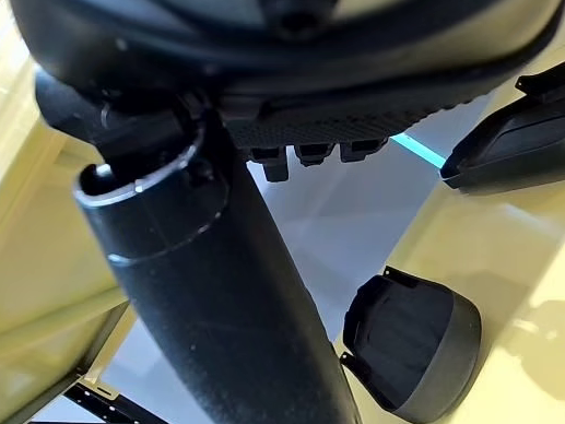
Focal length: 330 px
Q: Compute the norm of the vector from the surface at 203,360 to the surface at 421,40.
A: That's roughly 0.066 m.
Q: The surface at 233,373 is less than 0.1 m from camera, true? Reply YES or NO.
A: YES
Q: Measure the straight-line distance from the surface at 67,374 to the surface at 350,121.
A: Approximately 0.708 m.
Q: From the camera, how far is the surface at 191,208?
A: It's about 0.052 m away.
Q: How far off is the surface at 350,121 from whoever took this picture?
A: Around 0.069 m.
Q: Please tell me the depth of the surface at 30,126 as seen from the camera.
A: Somewhere near 0.169 m.
Q: What's the range from the camera to the surface at 67,374?
A: Around 0.568 m.
Q: The surface at 421,40 — depth?
A: Close to 0.051 m.
